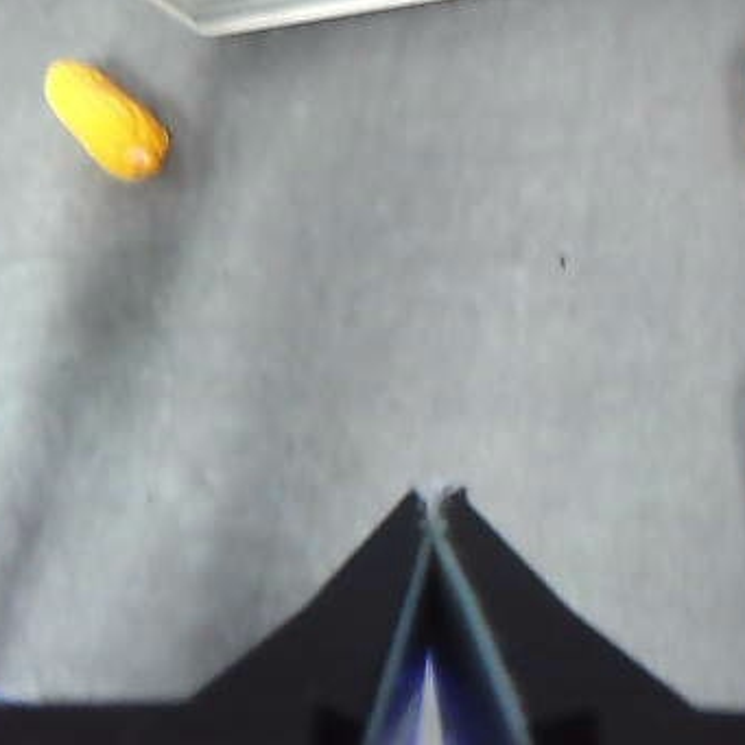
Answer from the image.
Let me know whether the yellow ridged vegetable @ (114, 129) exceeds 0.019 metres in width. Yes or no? yes
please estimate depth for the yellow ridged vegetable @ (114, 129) It's about 60.2 centimetres away.
